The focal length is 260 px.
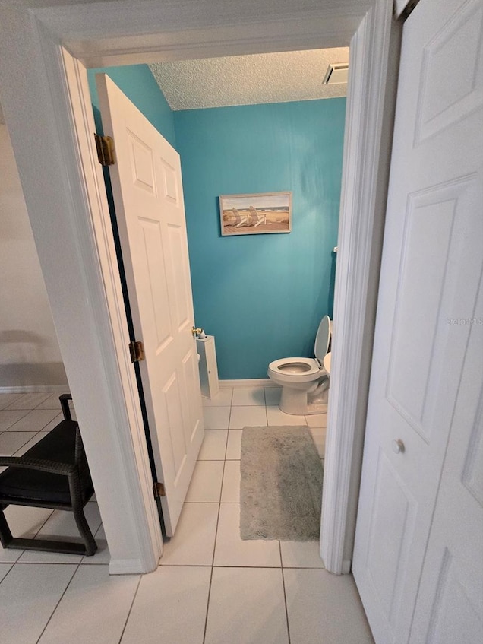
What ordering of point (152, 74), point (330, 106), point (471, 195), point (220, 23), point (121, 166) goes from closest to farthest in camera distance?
point (471, 195), point (220, 23), point (121, 166), point (152, 74), point (330, 106)

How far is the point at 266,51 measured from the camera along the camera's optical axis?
30.5 inches

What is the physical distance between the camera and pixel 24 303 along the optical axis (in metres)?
2.59

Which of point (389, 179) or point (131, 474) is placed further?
point (131, 474)

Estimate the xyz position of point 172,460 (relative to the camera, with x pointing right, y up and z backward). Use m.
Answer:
(-0.37, -0.72, -1.34)

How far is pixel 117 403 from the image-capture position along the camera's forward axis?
0.97 meters

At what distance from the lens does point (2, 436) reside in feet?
6.99

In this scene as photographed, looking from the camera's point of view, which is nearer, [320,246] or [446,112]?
[446,112]

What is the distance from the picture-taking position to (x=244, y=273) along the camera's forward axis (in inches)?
97.7

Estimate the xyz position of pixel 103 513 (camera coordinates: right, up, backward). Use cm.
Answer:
(-61, -84, -113)

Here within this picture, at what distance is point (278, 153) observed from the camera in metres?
2.20

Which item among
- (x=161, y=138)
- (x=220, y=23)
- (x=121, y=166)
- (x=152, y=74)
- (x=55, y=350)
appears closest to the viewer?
(x=220, y=23)

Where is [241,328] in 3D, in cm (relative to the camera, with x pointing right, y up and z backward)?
(-1, -7, -264)

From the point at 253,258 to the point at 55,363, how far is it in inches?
94.9

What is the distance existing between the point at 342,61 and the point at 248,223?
1.21 meters

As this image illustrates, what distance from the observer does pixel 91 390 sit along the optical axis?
3.16ft

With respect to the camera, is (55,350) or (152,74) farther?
(55,350)

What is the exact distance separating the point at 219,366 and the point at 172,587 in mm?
1778

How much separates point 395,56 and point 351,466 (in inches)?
52.6

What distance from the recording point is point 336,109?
2.10 metres

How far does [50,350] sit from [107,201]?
2.53 meters

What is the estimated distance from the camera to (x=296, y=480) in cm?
165

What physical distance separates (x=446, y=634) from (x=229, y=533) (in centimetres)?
102
